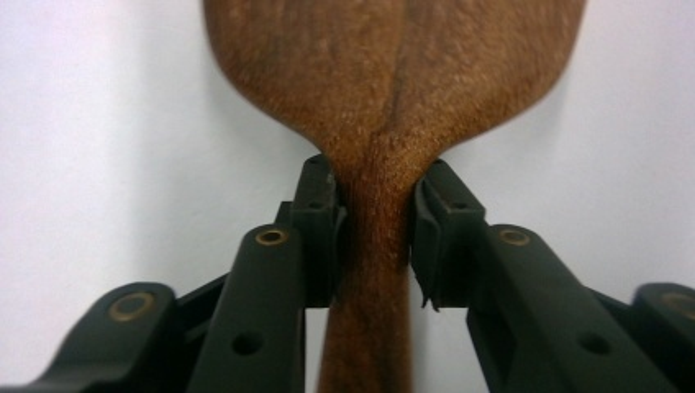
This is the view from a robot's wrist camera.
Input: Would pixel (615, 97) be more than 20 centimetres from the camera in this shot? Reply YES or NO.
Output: NO.
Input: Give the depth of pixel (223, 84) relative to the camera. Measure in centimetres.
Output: I'd estimate 11.1 centimetres.
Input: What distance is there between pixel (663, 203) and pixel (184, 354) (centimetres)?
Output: The distance is about 13.7 centimetres.
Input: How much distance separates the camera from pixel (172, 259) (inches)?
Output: Approximately 4.6 inches.
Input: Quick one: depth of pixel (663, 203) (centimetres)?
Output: I'd say 10.9 centimetres.
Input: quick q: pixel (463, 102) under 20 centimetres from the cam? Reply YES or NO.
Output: YES.
